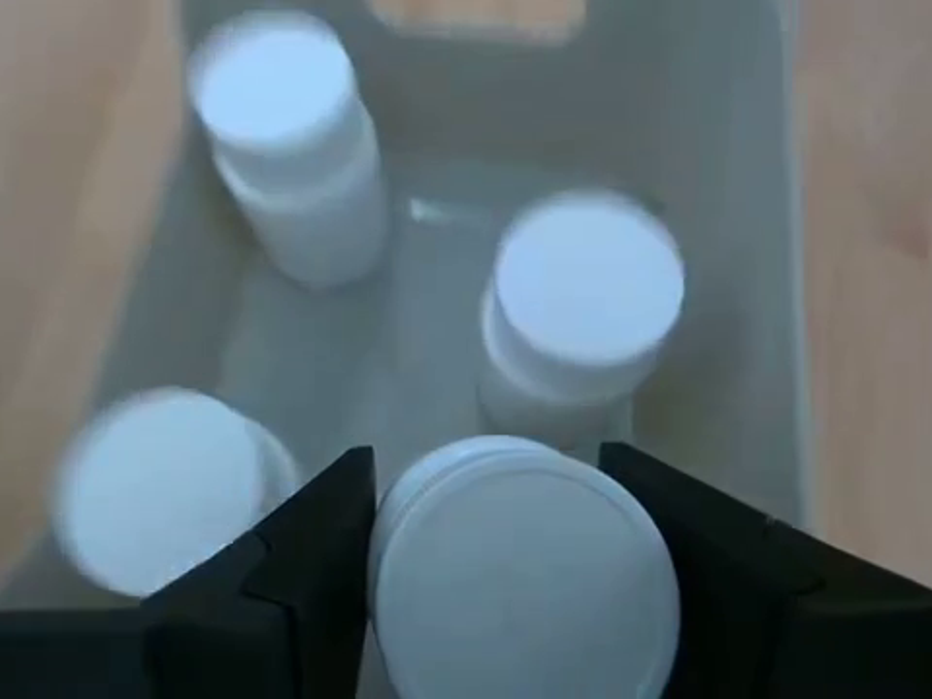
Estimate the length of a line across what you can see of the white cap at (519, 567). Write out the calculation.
True size ≈ 3.5 cm
Edge pixels: (371, 567), (672, 567)
Size in the image = 672 − 371 = 301 px
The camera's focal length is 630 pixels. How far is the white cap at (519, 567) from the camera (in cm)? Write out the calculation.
Distance = focal length × true size ÷ size in the image = 630 × 3.5 ÷ 301 = 7.3 cm
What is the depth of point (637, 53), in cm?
17.6
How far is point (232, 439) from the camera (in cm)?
11.5
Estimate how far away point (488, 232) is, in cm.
21.1
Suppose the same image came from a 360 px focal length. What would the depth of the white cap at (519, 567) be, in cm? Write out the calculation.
Distance = focal length × true size ÷ size in the image = 360 × 3.5 ÷ 301 = 4.2 cm
